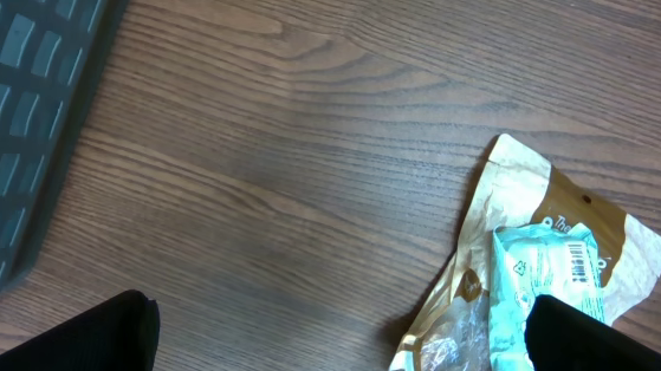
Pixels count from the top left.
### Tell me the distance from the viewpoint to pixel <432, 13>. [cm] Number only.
28.6

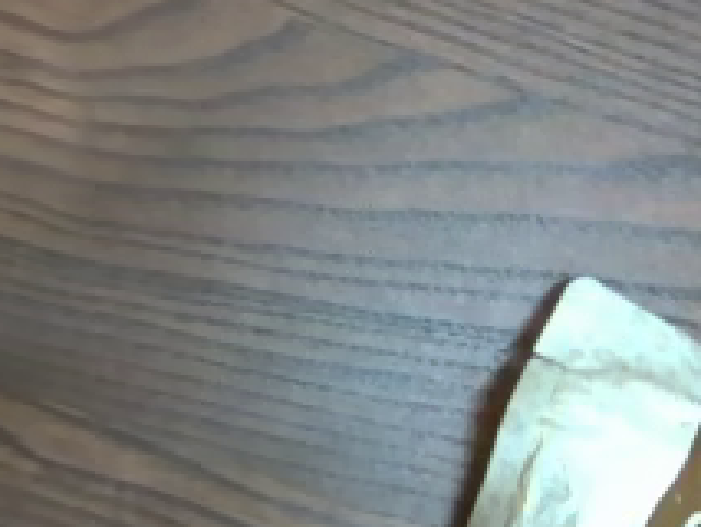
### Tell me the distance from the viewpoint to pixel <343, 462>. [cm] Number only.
28.7

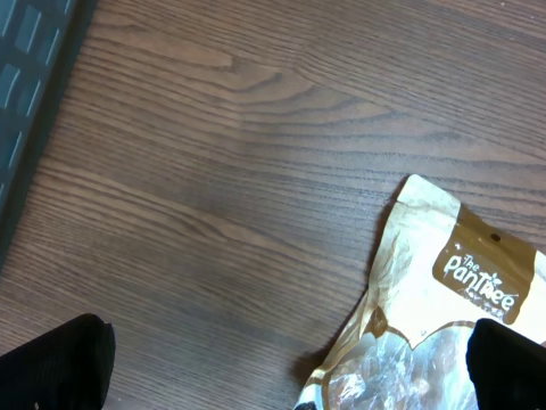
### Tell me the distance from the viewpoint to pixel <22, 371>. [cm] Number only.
6.8

